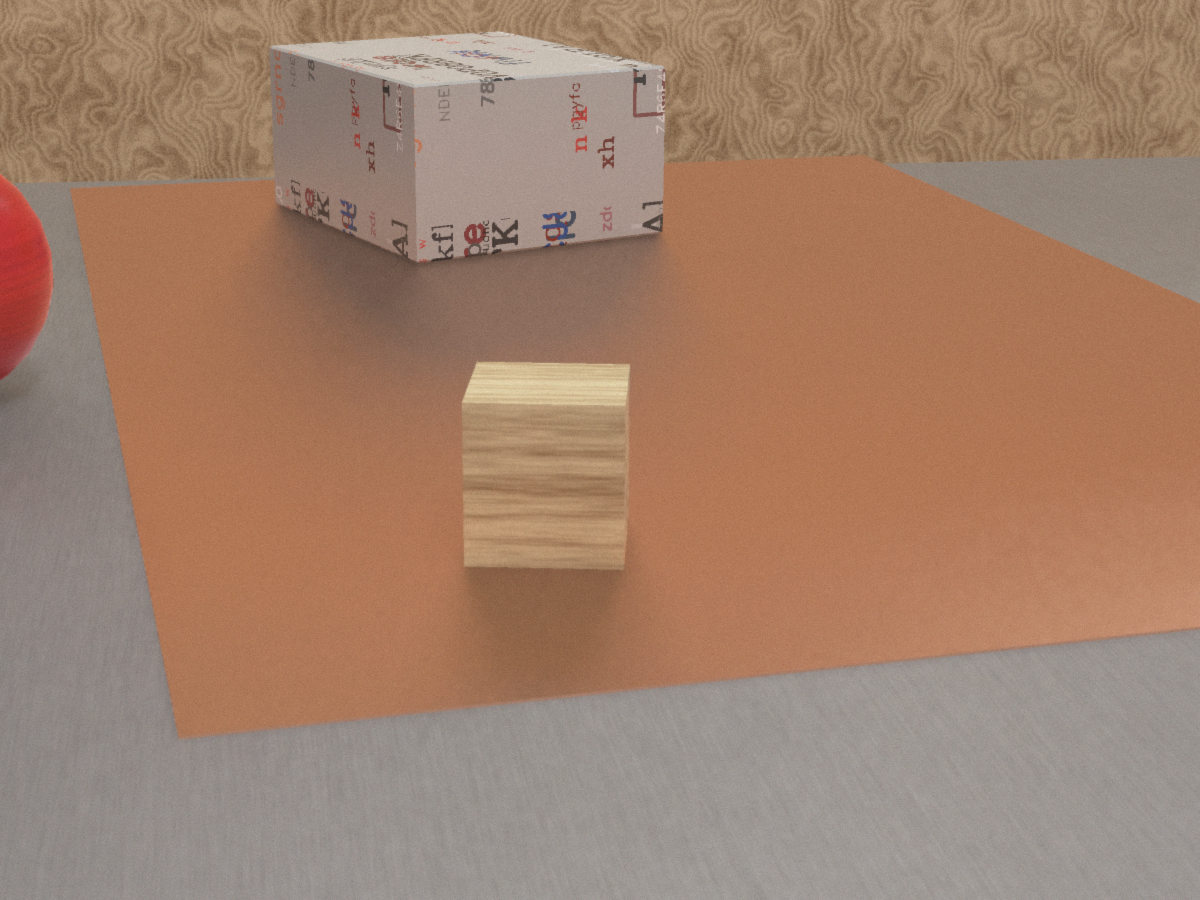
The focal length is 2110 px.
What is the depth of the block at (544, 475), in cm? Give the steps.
Actual span ≈ 4.2 cm
Edges: (544, 567), (546, 363)
Span in pixels = sqrt((546 - 544)^2 + (567 - 363)^2) = 204 px
Distance from the camera = focal length * actual span / span in pixels = 2110 * 4.2 / 204 = 43.4 cm
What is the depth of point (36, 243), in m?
0.502
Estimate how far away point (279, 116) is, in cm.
73.2
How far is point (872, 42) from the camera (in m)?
0.987
